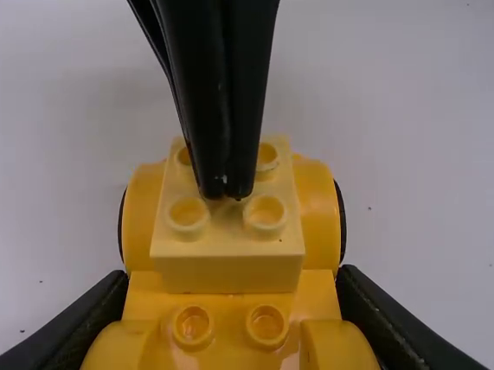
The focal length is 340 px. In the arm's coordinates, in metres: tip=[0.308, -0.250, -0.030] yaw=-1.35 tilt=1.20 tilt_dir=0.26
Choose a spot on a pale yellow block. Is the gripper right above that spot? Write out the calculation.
Pale yellow block: pixel (227, 258)
Where the gripper would land: (232, 288)
Offset right in the picture ~ 0.001 m
Offset up in the picture ~ -0.004 m
Picture right, in the arm's axes = (cos(yaw), sin(yaw)) = (cos(-1.35), sin(-1.35)) = (0.219, -0.976)
Picture up, in the arm's axes = (-sin(yaw), cos(yaw)) = (0.976, 0.219)
Move = offset right * picture right + offset up * picture up = 0.001 * (0.219, -0.976) + (-0.004) * (0.976, 0.219) = (-0.004, -0.002) m
Target = tip + move = (0.308, -0.250) + (-0.004, -0.002) = (0.304, -0.252) m
Distance to move = sqrt((-0.004)**2 + (-0.002)**2) = 0.004 m
Lined up (within 0.02 m)? 0.004 < 0.02, so yes
